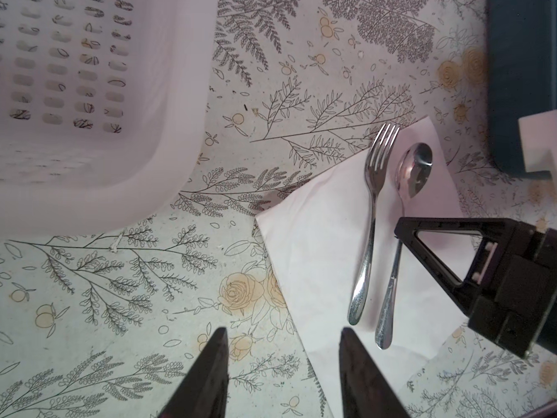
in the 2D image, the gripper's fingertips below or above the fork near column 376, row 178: below
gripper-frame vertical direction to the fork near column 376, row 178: down
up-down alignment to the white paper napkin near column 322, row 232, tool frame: down by 5.0 cm
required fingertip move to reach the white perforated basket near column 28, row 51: left by 15.1 cm; up by 7.9 cm; forward by 12.3 cm
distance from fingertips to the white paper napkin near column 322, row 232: 14.2 cm
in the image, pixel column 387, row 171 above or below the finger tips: above
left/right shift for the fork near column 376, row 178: right by 8.5 cm
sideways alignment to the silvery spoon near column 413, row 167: right by 12.0 cm
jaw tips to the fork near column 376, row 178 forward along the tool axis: 16.4 cm
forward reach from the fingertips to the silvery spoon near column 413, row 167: 17.2 cm
